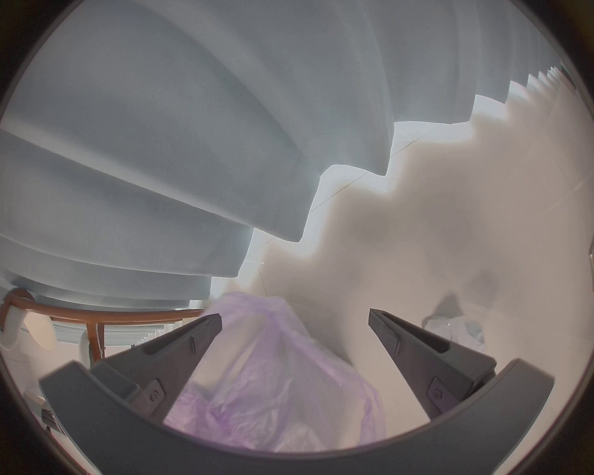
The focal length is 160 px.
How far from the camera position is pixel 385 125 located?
18.2 cm

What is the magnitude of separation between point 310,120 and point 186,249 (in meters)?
0.330

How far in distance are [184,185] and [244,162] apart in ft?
0.279

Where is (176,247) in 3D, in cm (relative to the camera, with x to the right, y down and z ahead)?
(-23.7, 1.9, 27.0)

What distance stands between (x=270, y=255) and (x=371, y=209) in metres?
0.270

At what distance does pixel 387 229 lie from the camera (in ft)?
0.903

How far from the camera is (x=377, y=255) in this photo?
0.909ft

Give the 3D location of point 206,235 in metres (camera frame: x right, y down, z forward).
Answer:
(-0.196, -0.006, 0.321)

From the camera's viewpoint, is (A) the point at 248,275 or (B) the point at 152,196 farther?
(A) the point at 248,275

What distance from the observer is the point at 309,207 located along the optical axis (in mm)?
356

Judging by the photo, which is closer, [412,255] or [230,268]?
[412,255]

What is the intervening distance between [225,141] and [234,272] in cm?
34.5

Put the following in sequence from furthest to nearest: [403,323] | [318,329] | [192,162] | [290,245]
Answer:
[290,245], [318,329], [192,162], [403,323]

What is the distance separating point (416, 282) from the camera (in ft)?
0.756

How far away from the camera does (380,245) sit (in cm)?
27.7

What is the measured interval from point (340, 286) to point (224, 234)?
11.17 inches

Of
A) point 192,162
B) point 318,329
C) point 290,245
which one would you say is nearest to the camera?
point 192,162

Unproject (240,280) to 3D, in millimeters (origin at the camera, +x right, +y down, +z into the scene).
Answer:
(-168, 128, 459)

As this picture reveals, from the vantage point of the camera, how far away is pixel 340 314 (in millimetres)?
290

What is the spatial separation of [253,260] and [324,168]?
1.006ft

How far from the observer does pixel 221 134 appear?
0.156 metres

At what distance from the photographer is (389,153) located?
0.238m

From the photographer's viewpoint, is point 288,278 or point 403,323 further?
point 288,278
